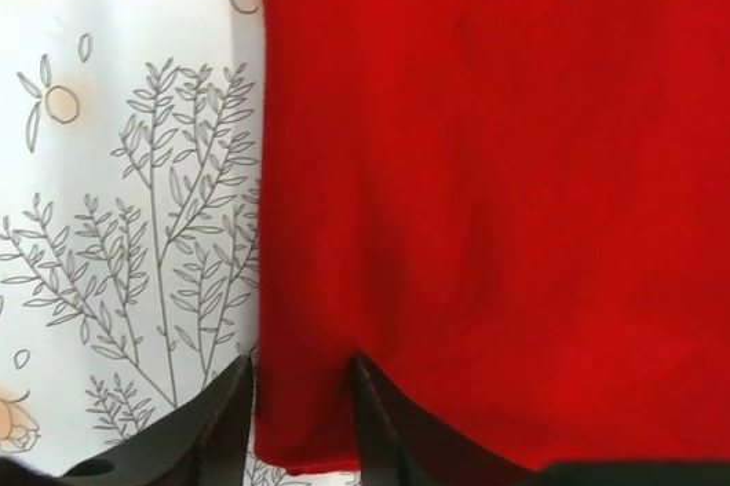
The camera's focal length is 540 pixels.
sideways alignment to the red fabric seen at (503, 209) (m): right by 0.05
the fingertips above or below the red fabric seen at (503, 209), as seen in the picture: below
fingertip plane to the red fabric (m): 0.03
